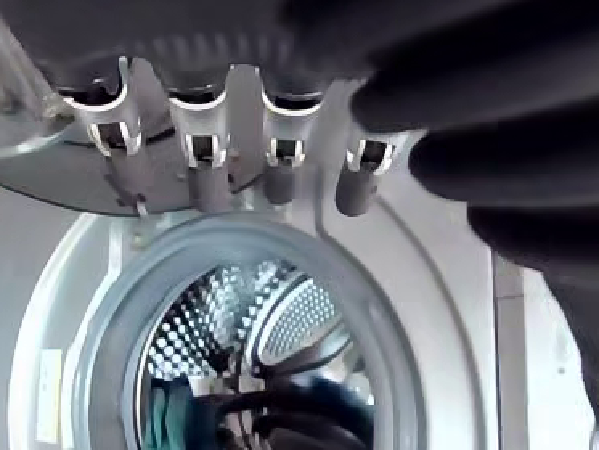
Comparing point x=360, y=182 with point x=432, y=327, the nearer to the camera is point x=360, y=182.
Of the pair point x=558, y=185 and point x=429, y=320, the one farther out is point x=429, y=320.
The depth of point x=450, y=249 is 33.1 cm.
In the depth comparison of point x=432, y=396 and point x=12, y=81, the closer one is point x=12, y=81.
